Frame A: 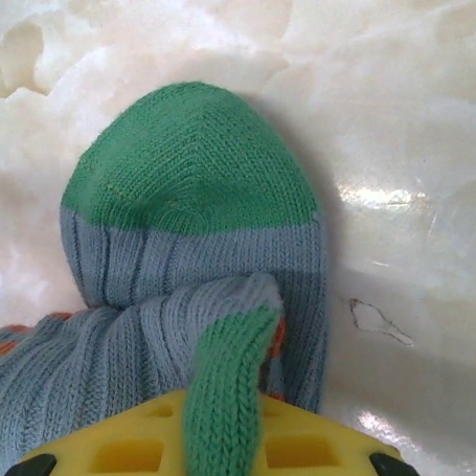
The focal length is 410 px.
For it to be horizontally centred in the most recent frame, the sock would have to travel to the right.
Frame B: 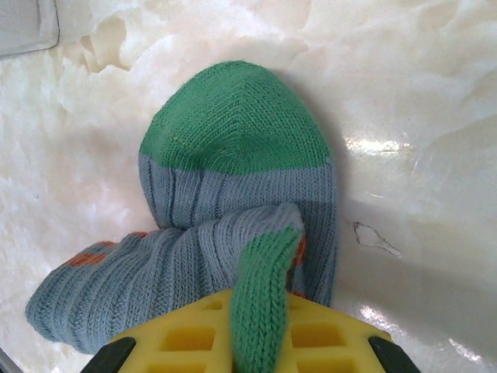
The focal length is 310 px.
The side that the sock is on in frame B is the left.
